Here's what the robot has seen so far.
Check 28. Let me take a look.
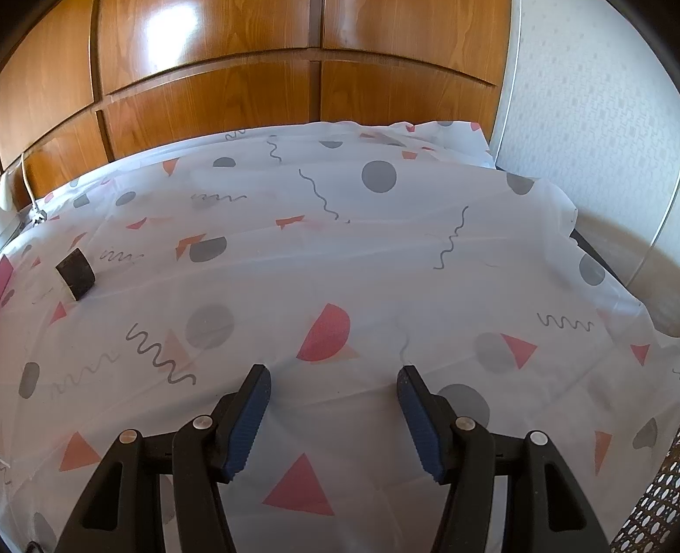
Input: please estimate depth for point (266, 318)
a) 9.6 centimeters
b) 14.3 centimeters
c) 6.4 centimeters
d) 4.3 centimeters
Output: b) 14.3 centimeters
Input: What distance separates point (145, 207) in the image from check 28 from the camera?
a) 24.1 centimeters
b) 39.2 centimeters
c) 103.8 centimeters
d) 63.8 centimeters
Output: a) 24.1 centimeters
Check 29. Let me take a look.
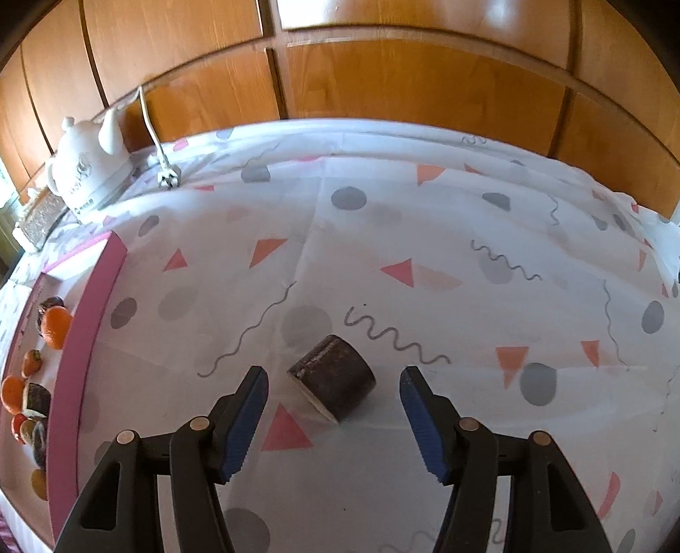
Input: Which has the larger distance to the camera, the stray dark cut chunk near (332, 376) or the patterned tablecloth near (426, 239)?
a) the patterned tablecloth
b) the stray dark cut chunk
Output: a) the patterned tablecloth
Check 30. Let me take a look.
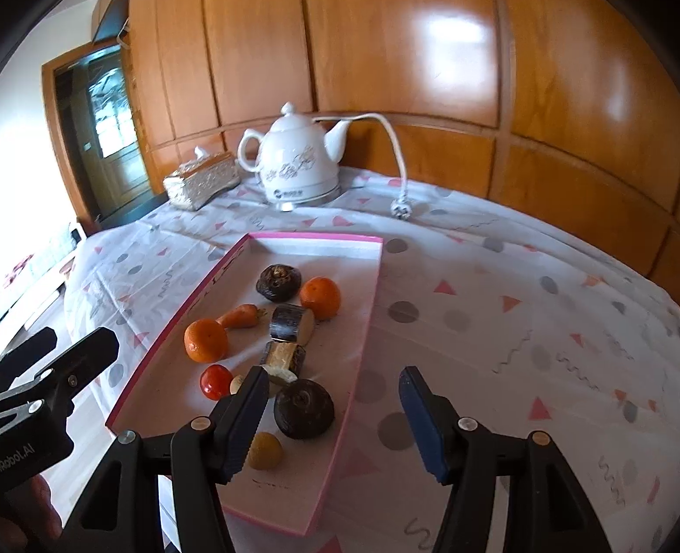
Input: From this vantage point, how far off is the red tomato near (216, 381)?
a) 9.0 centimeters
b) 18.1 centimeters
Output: b) 18.1 centimeters
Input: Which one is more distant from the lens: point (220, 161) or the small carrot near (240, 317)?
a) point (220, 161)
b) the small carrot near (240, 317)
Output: a) point (220, 161)
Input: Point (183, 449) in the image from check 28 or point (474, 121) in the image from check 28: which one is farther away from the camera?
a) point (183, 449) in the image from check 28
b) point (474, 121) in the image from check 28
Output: b) point (474, 121) in the image from check 28
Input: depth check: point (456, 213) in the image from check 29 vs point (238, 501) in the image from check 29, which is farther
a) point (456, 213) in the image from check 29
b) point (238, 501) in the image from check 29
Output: a) point (456, 213) in the image from check 29
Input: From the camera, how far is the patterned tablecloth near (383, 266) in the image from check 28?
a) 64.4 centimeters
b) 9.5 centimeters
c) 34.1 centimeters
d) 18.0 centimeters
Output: d) 18.0 centimeters
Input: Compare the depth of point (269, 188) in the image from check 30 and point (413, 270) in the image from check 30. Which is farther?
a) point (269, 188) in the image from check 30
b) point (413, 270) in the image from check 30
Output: a) point (269, 188) in the image from check 30
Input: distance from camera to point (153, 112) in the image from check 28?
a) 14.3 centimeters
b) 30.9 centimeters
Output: b) 30.9 centimeters
